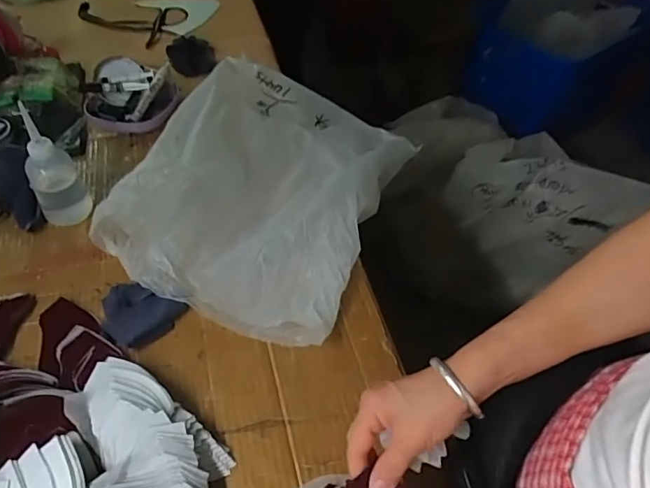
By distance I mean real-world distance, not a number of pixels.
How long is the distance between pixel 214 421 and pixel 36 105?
593 millimetres

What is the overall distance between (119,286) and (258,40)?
2.211ft

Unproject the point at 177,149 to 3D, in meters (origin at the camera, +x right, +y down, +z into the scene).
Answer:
(-0.193, -0.124, 0.639)

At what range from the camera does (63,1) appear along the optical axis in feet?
3.66

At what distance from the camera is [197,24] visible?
105.4cm

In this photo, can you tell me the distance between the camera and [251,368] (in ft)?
1.79

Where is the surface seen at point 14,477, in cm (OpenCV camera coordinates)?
(-27.7, 20.8, 41.2)

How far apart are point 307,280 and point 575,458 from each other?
0.33 meters

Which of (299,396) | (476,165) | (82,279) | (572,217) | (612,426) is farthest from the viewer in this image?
(476,165)

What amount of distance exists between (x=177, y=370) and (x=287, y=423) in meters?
0.14

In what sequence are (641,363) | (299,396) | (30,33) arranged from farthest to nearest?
(30,33), (299,396), (641,363)

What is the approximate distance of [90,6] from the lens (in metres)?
1.15

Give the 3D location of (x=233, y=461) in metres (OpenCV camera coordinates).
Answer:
(-0.090, 0.211, 0.472)

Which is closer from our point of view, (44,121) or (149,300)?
(149,300)

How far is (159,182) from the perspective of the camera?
0.60 metres

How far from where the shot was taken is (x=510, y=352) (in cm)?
39.6

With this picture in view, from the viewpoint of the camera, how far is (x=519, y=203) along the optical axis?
1429mm

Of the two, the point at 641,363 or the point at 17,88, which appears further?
the point at 17,88

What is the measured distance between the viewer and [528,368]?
0.41m

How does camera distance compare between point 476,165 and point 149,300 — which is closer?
point 149,300

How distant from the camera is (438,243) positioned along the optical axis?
160.2 cm

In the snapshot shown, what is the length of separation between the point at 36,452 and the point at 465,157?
1393 mm

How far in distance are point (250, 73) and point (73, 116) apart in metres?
0.31
